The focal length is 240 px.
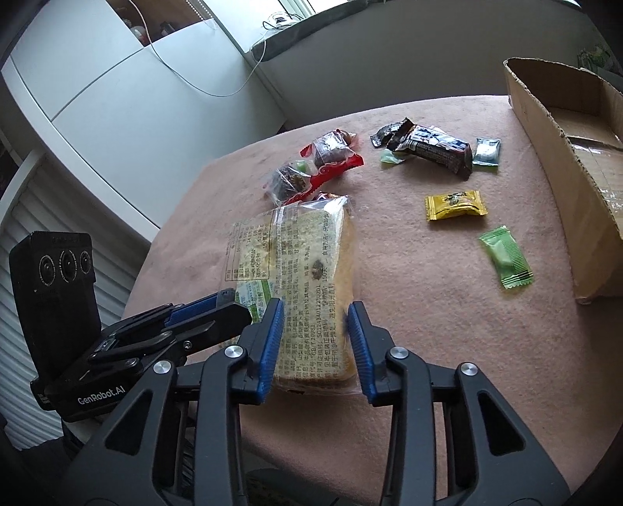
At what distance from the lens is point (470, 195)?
0.152 meters

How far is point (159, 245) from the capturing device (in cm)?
40.3

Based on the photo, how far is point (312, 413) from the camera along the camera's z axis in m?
0.124

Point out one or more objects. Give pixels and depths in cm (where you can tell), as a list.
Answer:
- small teal packet [486,152]: 16.3 cm
- open cardboard box [545,164]
- yellow candy [456,204]: 15.0 cm
- green candy [506,257]: 11.4 cm
- dark bar [432,148]: 17.8 cm

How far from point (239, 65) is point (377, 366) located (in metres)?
0.887

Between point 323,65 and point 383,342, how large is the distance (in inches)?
31.27

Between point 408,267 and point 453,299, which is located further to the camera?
point 408,267

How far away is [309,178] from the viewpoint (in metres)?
0.243

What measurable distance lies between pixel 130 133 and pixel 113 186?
12.7 cm

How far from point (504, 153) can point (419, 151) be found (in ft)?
0.289

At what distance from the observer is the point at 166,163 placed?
0.469m

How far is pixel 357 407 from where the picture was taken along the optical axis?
0.115 meters

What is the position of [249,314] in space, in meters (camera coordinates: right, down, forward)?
(-0.035, 0.038, 0.126)

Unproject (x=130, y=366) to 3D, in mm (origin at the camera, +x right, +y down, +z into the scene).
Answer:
(-78, 52, 71)

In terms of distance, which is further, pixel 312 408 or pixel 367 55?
pixel 367 55

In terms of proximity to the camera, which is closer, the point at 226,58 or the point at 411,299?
the point at 411,299

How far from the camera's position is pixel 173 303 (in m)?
0.264

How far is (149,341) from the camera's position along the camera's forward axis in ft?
0.301
